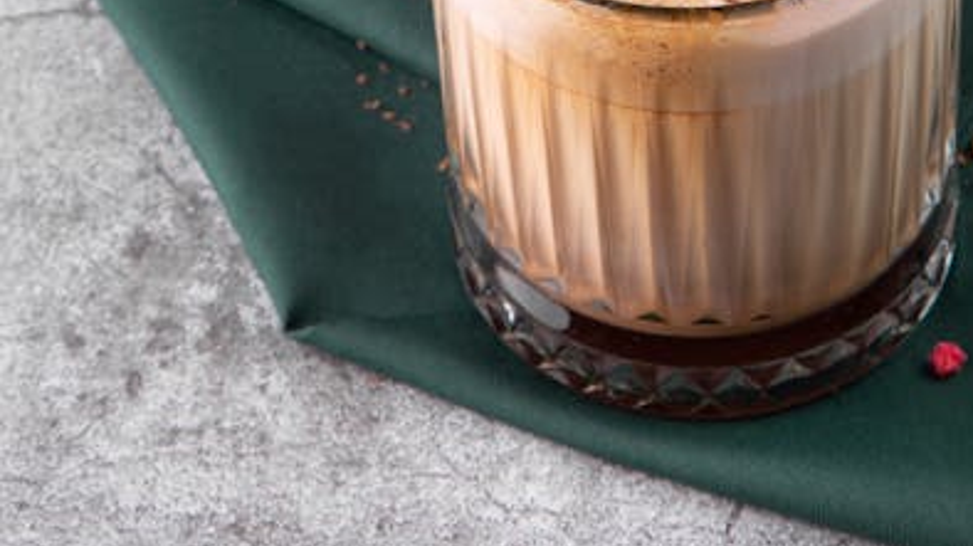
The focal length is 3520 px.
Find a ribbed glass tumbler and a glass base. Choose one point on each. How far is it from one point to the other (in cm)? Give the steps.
Ribbed glass tumbler: at (702, 114), depth ≈ 52.1 cm
Glass base: at (705, 359), depth ≈ 55.3 cm
Gap in the image plane ≈ 4.2 cm
Depth gap = 55.3 − 52.1 = 3.2 cm
Distance = √(gap in the image plane² + depth gap²) = √(4.2² + 3.2²) = 5.3 cm
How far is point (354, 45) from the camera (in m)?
0.617
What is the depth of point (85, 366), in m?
0.570
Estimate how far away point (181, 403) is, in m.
0.564
